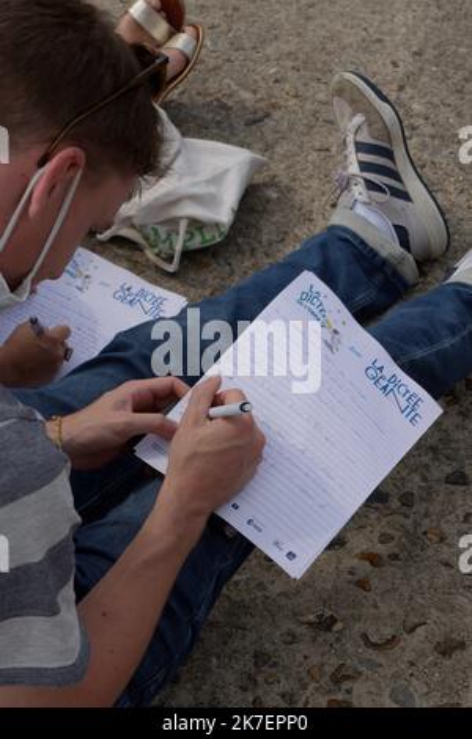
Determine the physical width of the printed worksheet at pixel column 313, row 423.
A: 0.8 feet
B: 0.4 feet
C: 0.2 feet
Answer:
A: 0.8 feet
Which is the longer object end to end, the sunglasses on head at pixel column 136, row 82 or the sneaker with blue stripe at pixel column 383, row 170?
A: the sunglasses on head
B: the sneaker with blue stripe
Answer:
B: the sneaker with blue stripe
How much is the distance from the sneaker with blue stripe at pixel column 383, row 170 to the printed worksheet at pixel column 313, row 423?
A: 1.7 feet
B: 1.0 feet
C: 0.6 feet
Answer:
A: 1.7 feet
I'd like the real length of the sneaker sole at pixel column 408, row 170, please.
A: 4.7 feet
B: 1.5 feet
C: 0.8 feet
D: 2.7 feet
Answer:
C: 0.8 feet
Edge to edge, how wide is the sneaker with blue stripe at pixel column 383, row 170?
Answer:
0.3 feet
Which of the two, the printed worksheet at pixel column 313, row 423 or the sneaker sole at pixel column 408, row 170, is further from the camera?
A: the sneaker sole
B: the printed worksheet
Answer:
A: the sneaker sole
